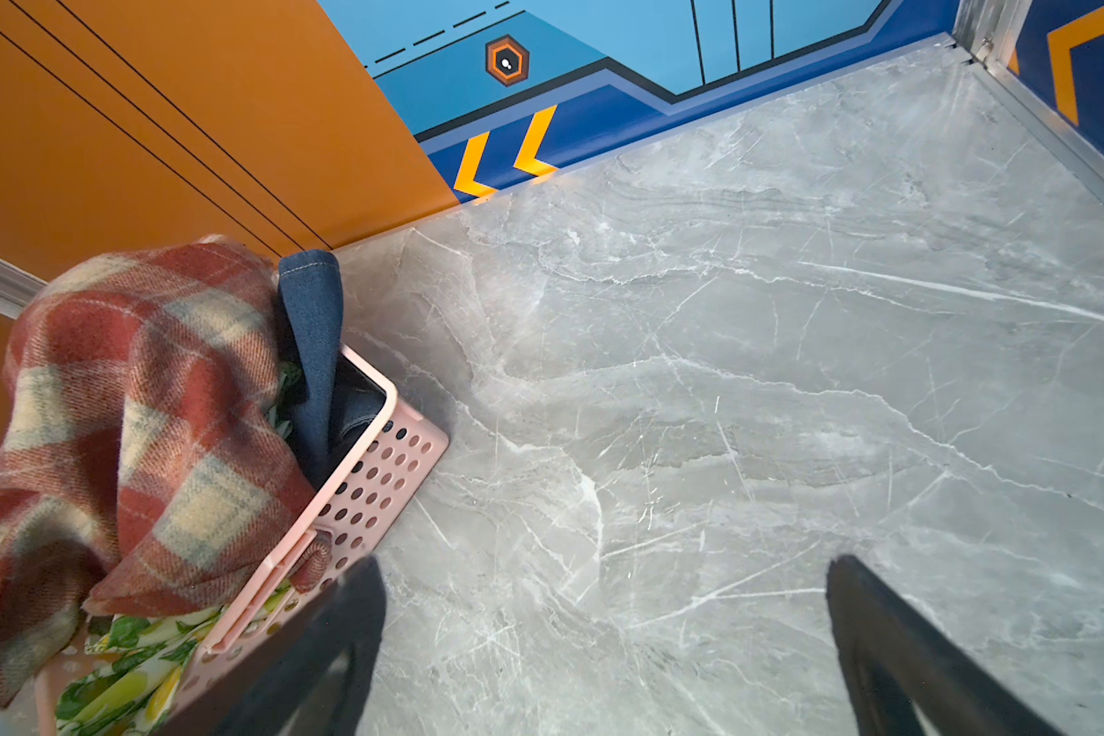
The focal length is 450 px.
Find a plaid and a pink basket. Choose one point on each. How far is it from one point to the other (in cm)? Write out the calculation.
Plaid: at (144, 488), depth ≈ 27.2 cm
Pink basket: at (376, 480), depth ≈ 31.5 cm
Offset across the image ≈ 11.9 cm
Depth offset = 31.5 - 27.2 = 4.3 cm
Distance = √(offset across the image² + depth offset²) = √(11.9² + 4.3²) = 12.7 cm
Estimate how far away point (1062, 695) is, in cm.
19.9
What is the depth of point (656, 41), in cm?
45.2
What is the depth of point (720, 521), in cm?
27.8
